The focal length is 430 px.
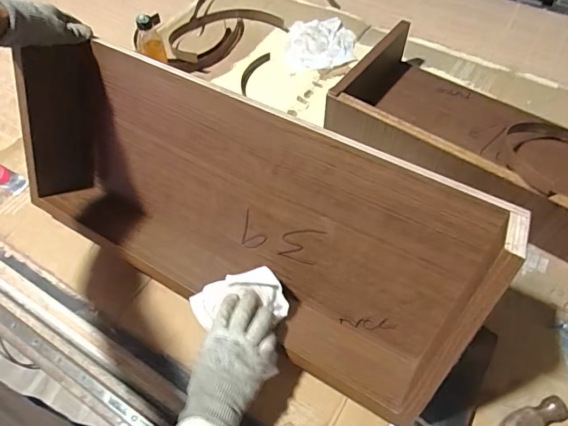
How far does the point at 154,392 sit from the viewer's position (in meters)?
0.659

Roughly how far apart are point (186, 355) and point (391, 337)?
306 mm

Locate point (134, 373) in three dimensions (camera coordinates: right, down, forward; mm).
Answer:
(-238, 254, 674)

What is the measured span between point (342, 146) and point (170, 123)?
0.271 m

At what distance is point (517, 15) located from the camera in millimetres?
1130

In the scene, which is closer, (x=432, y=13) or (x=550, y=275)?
(x=550, y=275)

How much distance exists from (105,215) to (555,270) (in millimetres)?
765

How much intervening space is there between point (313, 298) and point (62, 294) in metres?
0.431

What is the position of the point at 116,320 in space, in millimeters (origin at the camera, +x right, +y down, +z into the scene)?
(-272, 175, 692)

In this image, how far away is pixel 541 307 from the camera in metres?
0.690

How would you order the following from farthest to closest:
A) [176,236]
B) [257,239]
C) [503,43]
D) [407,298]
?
[503,43] → [176,236] → [257,239] → [407,298]

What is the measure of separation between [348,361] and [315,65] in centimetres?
69.8

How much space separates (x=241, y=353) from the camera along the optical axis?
0.540m

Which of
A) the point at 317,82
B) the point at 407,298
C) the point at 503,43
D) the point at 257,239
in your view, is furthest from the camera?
the point at 503,43

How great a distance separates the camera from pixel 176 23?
1145mm

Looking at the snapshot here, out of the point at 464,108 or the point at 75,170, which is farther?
the point at 464,108

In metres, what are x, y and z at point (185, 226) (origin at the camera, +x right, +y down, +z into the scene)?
(-0.165, 0.023, 0.721)

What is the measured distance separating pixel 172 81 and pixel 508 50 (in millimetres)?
880

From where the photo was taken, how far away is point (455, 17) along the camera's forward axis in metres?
1.138

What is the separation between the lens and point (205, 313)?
24.49 inches

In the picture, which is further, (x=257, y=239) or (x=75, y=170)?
(x=75, y=170)

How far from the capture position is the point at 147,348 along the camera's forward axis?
67.7 cm

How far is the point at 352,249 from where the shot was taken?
0.590 metres
